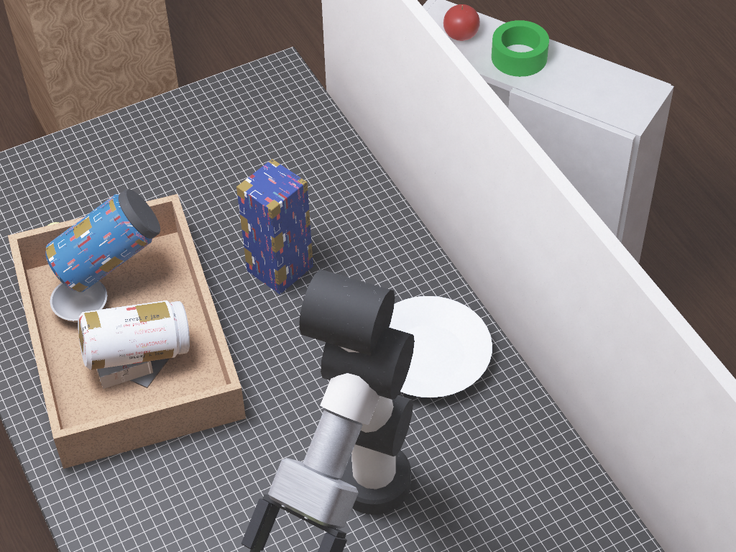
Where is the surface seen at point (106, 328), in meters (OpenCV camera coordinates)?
(-0.363, 0.072, 2.040)

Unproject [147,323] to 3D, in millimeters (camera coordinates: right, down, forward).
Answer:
(-308, 67, 2057)

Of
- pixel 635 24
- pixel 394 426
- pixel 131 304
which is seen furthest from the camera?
pixel 635 24

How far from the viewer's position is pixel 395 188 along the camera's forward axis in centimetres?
234.8

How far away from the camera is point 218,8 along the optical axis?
4.031 metres

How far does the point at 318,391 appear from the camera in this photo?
6.895ft

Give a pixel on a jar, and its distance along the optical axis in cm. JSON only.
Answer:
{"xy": [133, 334], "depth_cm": 204.8}

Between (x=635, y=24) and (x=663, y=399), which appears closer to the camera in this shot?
(x=663, y=399)

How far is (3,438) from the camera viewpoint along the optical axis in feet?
10.348

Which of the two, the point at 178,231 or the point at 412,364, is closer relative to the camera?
the point at 412,364

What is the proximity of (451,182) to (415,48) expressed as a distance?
219 millimetres

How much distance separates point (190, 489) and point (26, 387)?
0.995 feet

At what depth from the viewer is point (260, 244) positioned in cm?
215.5

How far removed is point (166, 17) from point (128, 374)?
1.515 m

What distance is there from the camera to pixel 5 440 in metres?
3.150

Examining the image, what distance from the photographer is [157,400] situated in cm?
209.2

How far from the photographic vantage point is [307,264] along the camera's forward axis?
7.317 ft

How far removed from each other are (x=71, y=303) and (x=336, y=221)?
0.428 meters
